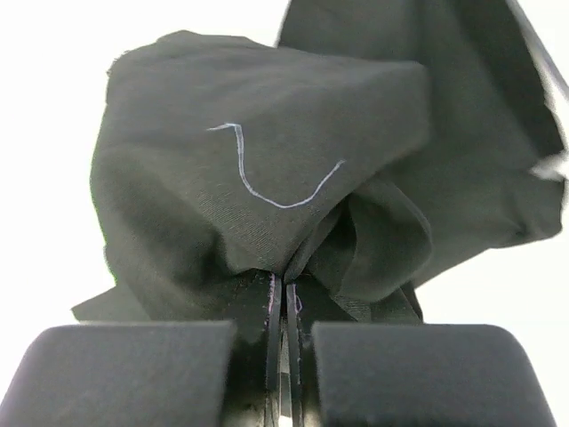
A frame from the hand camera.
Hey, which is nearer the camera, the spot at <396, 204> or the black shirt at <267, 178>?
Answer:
black shirt at <267, 178>
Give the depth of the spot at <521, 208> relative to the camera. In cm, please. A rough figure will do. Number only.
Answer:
22
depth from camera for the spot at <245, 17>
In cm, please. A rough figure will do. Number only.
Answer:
29
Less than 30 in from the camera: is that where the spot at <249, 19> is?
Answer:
Yes.
